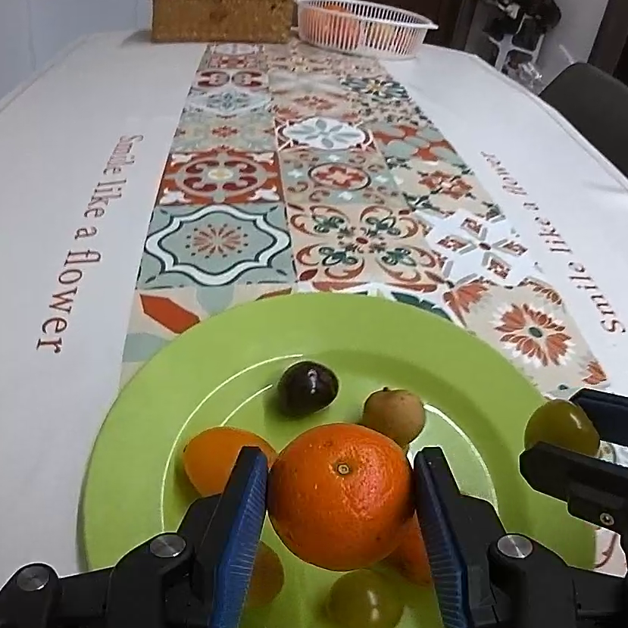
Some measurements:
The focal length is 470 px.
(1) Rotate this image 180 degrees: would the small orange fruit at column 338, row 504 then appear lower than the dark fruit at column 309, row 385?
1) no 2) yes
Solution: 1)
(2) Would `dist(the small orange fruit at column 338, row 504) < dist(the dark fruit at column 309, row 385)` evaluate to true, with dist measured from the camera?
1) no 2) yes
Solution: 2)
